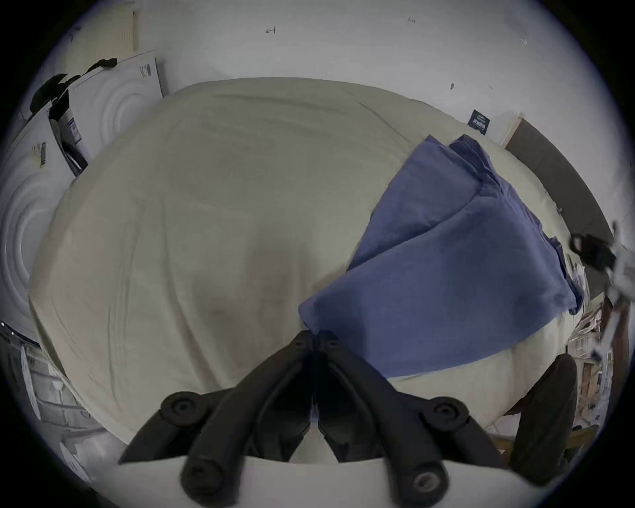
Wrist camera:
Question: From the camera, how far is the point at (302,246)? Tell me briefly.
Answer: The point at (302,246) sits 14.4 cm from the camera.

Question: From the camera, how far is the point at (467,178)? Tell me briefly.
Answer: The point at (467,178) sits 22.9 cm from the camera.

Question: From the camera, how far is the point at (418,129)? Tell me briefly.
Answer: The point at (418,129) sits 33.1 cm from the camera.

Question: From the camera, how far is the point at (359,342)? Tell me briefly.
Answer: The point at (359,342) sits 11.4 cm from the camera.

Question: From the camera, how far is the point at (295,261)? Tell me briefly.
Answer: The point at (295,261) sits 13.8 cm from the camera.

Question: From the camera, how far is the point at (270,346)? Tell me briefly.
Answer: The point at (270,346) sits 10.7 cm from the camera.

